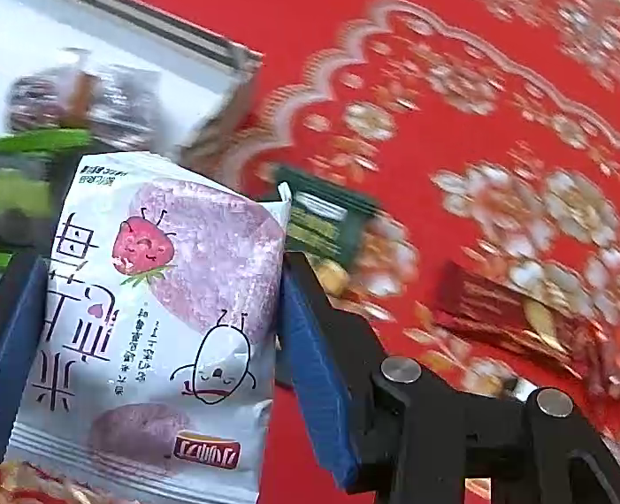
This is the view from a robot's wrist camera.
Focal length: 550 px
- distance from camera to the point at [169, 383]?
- 0.105 m
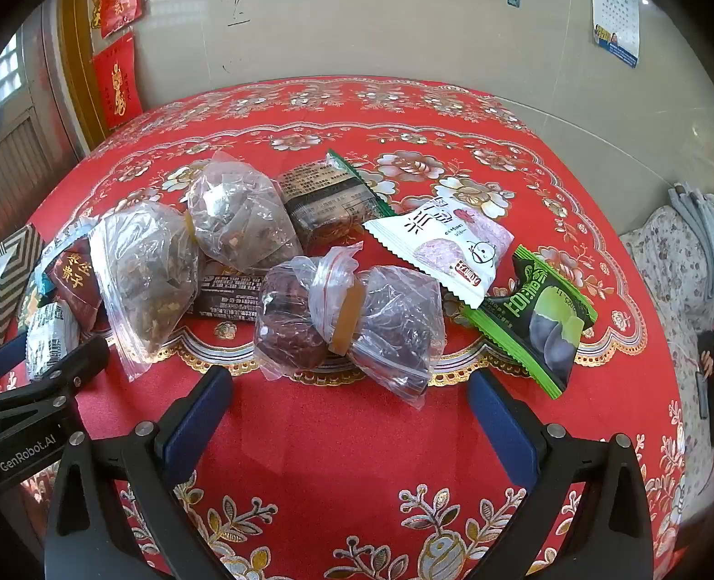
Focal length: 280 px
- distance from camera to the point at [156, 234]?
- 0.099 m
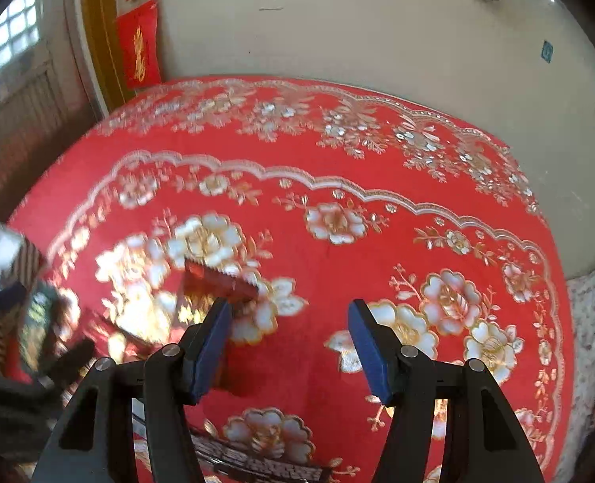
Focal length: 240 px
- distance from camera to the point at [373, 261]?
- 0.176 m
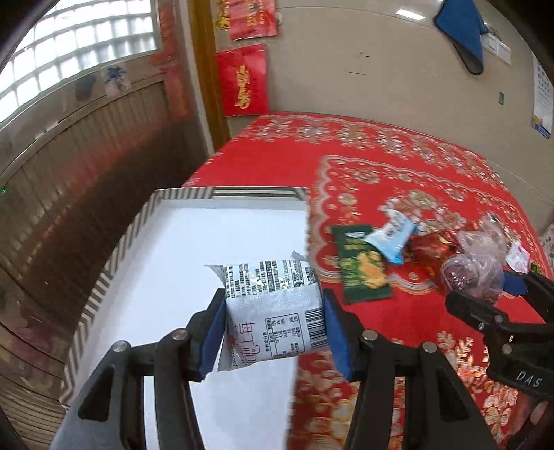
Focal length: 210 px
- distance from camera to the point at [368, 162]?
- 0.360 m
